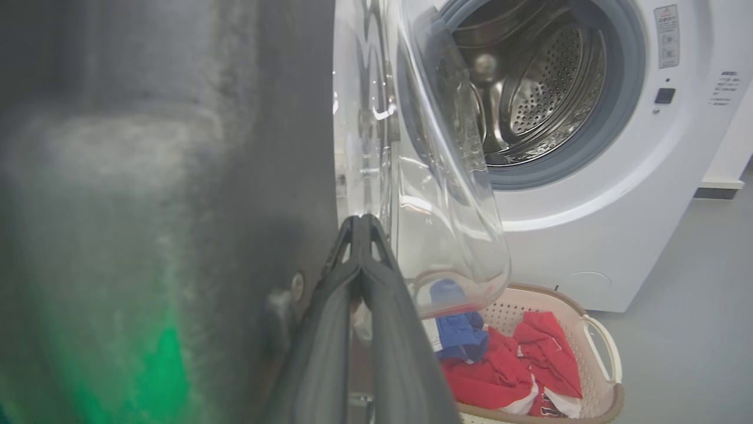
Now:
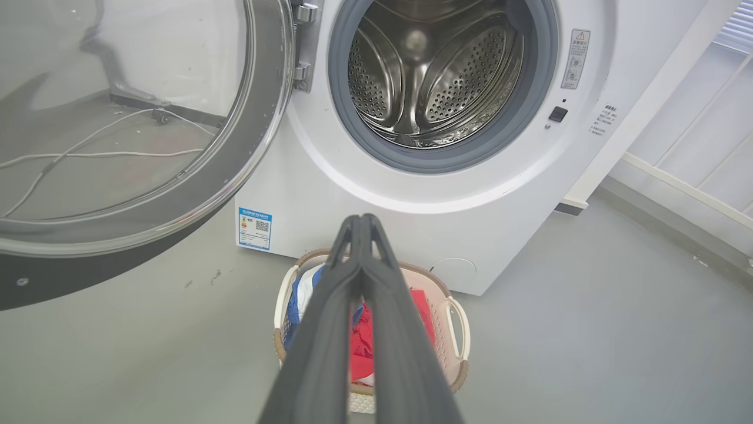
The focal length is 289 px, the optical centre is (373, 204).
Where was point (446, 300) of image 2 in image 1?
[581, 320]
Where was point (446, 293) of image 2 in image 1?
[580, 312]
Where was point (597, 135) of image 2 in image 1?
[721, 105]
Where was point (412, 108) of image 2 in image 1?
[495, 126]
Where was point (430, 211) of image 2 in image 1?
[541, 226]
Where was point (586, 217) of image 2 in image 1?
[743, 198]
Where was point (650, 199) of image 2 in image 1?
out of view
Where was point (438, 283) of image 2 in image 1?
[568, 302]
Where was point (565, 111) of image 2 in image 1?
[672, 90]
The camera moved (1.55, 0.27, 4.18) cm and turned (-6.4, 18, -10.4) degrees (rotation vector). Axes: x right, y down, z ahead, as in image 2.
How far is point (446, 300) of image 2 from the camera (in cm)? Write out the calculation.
Match in image 1: (581, 320)
Lens distortion: small
With the camera's turn undone = (581, 320) rotated by (6.4, -18, 10.4) degrees = (444, 293)
Parallax in y = 293 - 300 = -7 px, too small to triangulate
Estimated depth ~ 54.2 cm
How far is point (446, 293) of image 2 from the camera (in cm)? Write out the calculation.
Match in image 1: (580, 312)
Lens distortion: small
With the camera's turn undone = (580, 312) rotated by (6.4, -18, 10.4) degrees = (445, 286)
Parallax in y = 286 - 293 = -7 px, too small to triangulate
Estimated depth ~ 54.5 cm
